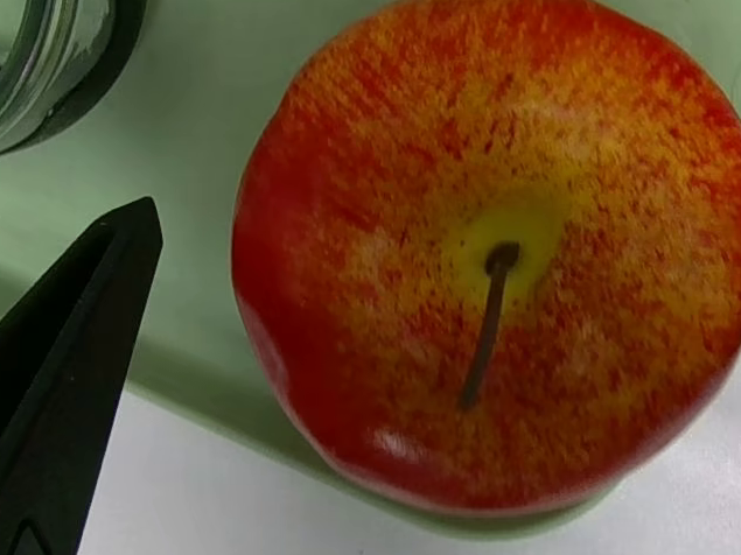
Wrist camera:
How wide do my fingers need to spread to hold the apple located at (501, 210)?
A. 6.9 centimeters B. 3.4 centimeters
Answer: A. 6.9 centimeters
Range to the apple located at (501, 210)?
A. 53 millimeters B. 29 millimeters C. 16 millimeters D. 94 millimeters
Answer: D. 94 millimeters
